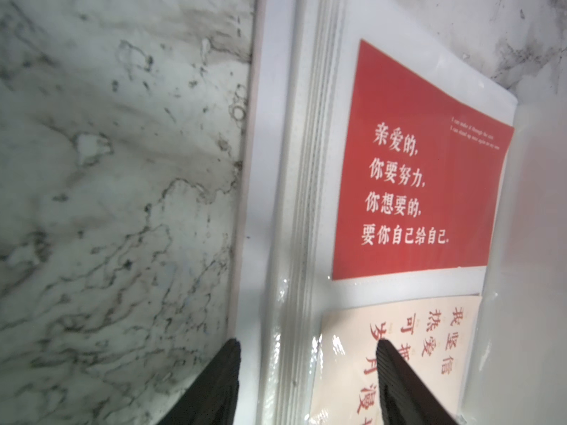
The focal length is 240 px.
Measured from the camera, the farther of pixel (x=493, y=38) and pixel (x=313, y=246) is pixel (x=493, y=38).
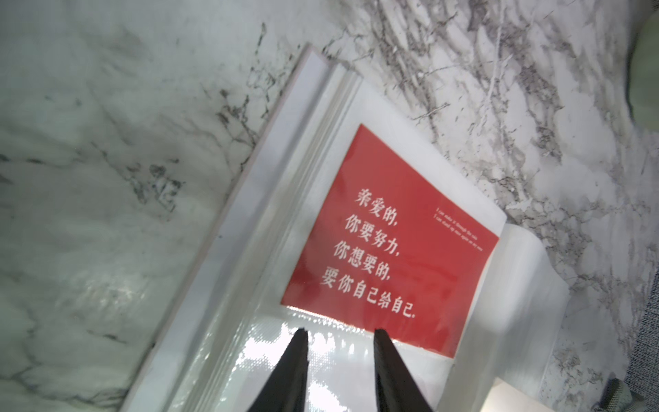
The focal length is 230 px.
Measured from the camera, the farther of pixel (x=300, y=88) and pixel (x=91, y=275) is pixel (x=300, y=88).
